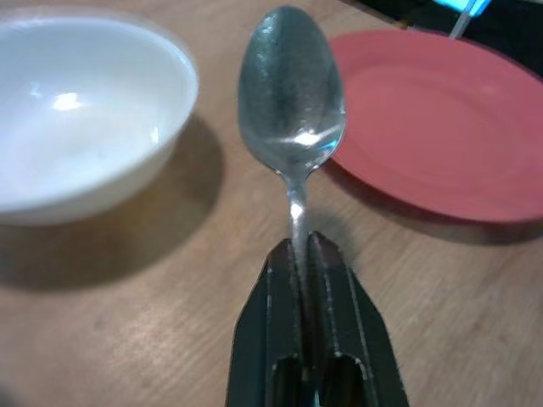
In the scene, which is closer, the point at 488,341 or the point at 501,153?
the point at 488,341

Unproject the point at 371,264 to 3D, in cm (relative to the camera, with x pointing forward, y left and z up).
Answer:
(18.2, -5.0, -3.3)

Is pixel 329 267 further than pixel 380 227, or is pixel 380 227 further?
pixel 380 227

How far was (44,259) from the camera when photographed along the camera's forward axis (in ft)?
0.57

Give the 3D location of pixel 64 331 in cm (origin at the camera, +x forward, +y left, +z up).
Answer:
(15.2, 9.4, -5.8)

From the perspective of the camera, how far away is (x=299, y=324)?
0.07m

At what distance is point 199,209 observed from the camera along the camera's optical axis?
19.8 centimetres

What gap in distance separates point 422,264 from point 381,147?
88 mm

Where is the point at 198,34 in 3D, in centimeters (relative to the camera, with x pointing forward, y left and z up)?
(32.8, 7.4, 16.0)

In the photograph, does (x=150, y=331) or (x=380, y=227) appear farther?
(x=380, y=227)

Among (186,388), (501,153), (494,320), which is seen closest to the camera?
(186,388)

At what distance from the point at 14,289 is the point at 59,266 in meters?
0.02

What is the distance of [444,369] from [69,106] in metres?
0.27

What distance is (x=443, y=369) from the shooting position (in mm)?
150

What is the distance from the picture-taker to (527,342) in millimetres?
159

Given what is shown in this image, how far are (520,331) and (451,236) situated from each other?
5.5cm

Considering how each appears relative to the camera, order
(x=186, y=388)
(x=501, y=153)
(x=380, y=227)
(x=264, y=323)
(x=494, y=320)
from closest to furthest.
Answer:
1. (x=264, y=323)
2. (x=186, y=388)
3. (x=494, y=320)
4. (x=380, y=227)
5. (x=501, y=153)

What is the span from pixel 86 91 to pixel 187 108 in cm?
10.1

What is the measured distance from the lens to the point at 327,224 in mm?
196

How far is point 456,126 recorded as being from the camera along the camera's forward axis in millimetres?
253

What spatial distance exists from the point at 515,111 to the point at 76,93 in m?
0.32

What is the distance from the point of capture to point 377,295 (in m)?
0.17

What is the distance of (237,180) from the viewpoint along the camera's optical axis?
214 mm
